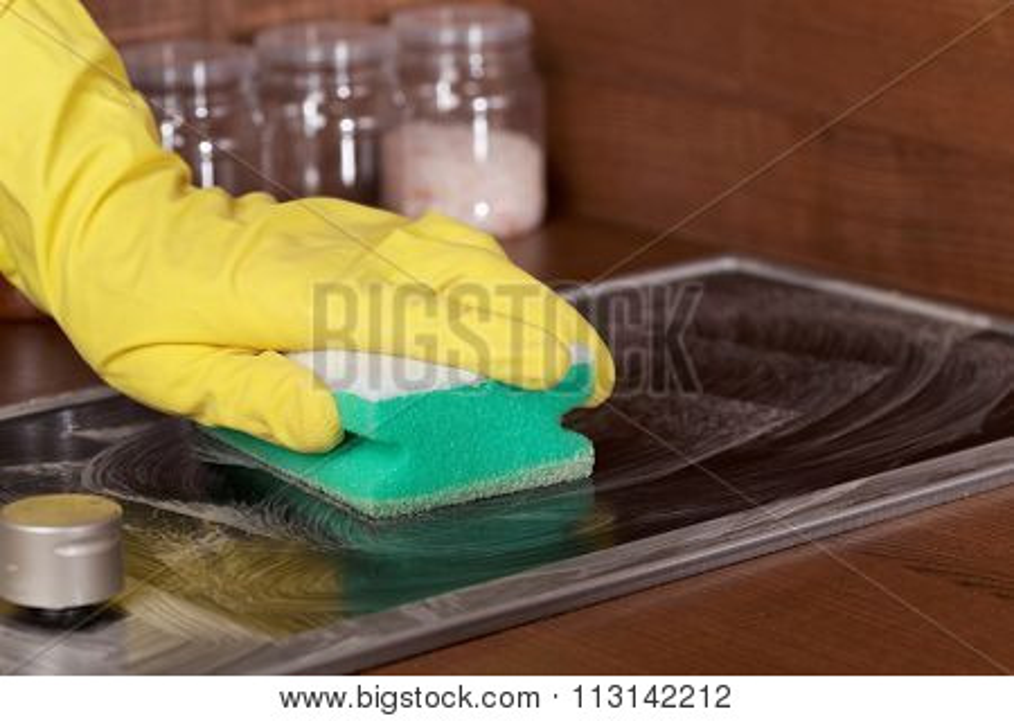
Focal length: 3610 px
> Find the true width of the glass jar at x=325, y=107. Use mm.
Around 76 millimetres across.
